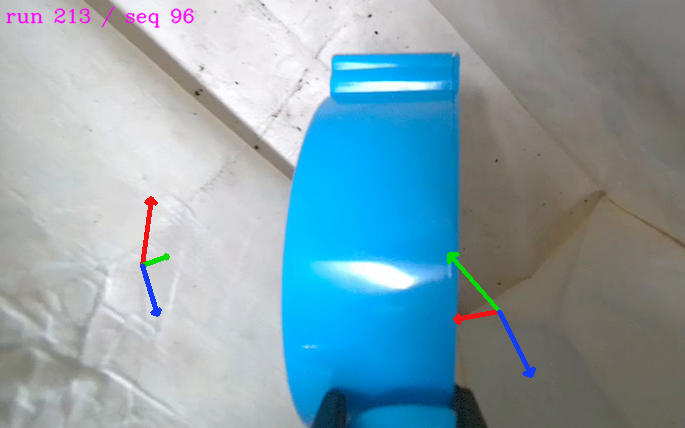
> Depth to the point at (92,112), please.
12 cm.
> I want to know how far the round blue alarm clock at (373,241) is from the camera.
9 cm.
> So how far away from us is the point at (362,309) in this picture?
8 cm.
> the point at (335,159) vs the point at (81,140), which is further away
The point at (81,140).
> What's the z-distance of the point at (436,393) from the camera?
8 cm.
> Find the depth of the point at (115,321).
11 cm.
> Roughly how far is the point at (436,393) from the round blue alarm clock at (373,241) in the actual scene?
3 cm.
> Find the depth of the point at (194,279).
12 cm.
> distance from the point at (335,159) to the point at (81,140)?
7 cm.
